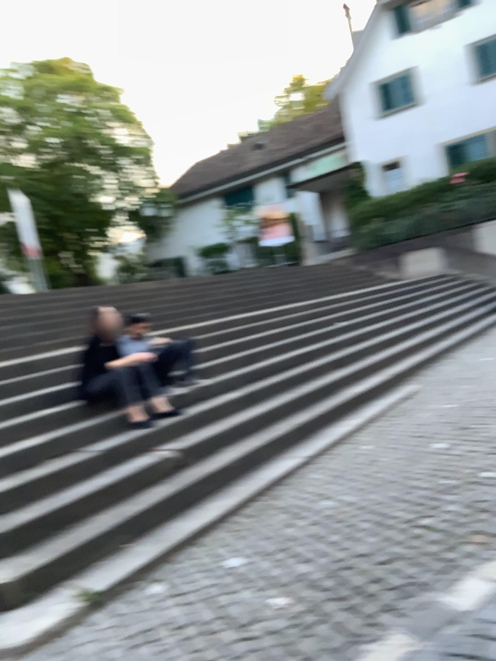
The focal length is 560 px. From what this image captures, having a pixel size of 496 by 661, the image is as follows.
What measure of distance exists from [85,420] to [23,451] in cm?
66

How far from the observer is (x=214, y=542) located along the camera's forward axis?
3285mm

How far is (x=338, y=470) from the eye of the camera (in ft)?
13.7

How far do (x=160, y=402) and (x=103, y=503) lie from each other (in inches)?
57.7

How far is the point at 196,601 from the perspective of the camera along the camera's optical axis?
2.69 meters

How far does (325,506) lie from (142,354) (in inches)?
84.9

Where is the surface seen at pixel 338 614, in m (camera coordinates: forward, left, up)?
(2.38, -0.39, -1.25)

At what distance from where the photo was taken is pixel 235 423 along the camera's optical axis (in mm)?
4984

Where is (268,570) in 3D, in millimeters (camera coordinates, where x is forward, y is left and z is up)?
(2855, -113, -1270)

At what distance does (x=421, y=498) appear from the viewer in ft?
11.2

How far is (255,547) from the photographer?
3.14m

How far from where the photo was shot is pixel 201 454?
14.8ft

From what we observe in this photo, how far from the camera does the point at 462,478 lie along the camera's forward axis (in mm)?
3602

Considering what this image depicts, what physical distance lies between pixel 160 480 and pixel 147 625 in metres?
1.47

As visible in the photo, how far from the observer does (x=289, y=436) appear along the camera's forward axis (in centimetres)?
491

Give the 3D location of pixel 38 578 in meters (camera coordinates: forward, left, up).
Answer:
(2.91, 1.09, -1.33)

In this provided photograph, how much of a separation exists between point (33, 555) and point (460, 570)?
2.18 m
